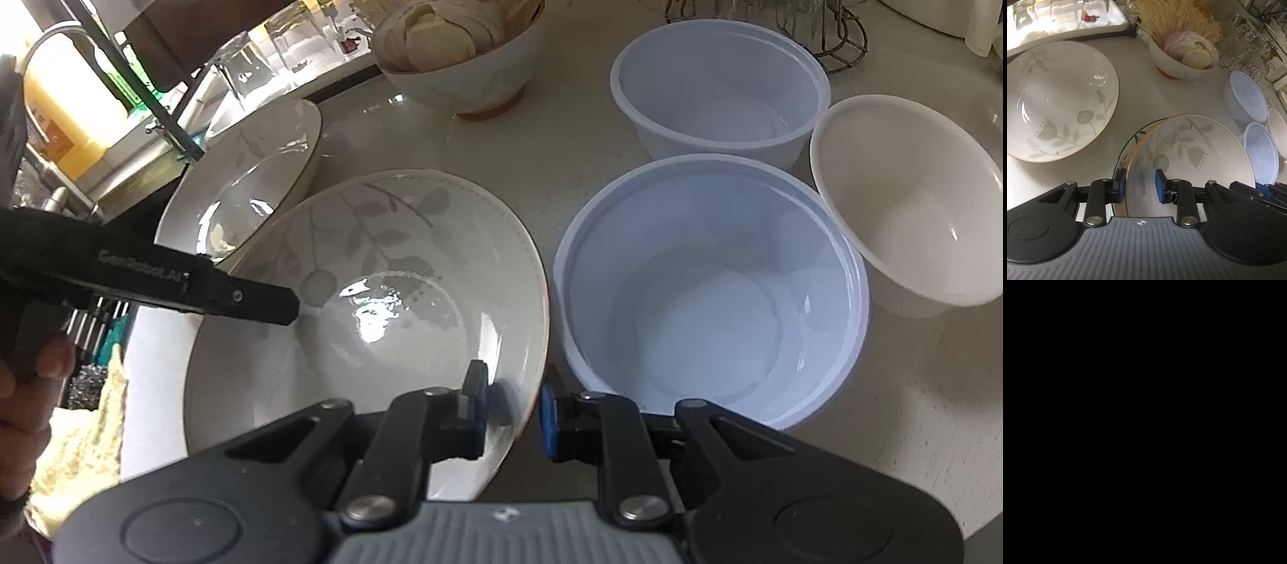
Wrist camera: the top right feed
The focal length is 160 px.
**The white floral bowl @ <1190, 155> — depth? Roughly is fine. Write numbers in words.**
Twenty centimetres.

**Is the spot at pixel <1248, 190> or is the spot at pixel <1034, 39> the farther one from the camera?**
The spot at pixel <1034, 39>.

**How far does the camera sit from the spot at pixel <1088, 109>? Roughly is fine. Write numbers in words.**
Twenty centimetres.

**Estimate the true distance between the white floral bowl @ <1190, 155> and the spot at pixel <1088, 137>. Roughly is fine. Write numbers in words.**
Twelve centimetres.

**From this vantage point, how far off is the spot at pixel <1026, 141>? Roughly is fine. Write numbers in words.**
Sixteen centimetres.

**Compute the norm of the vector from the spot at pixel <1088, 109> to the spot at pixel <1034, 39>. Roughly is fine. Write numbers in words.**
Nineteen centimetres.

